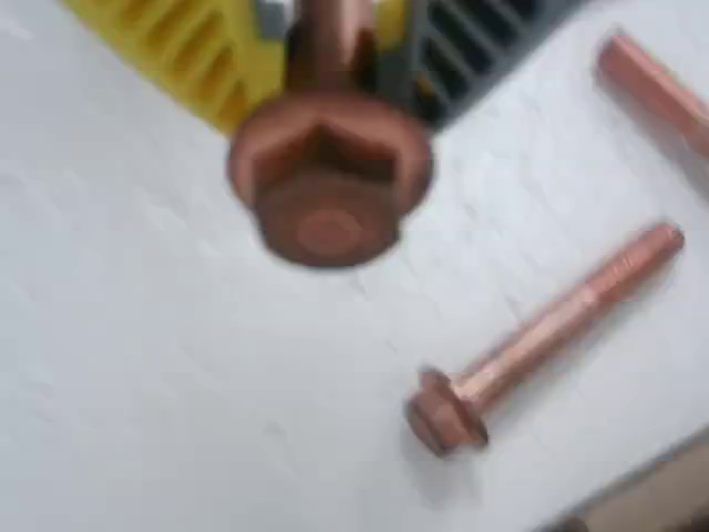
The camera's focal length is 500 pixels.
[INFO] distance from the spot at x=686, y=468 to the spot at x=603, y=386 (m): 0.05
[INFO] distance from the spot at x=189, y=494 to the spot at x=521, y=514 (m): 0.16
[INFO] distance from the spot at x=280, y=380 to the spot at x=511, y=473 (m): 0.11
[INFO] camera depth of the spot at x=603, y=386 (m): 0.21
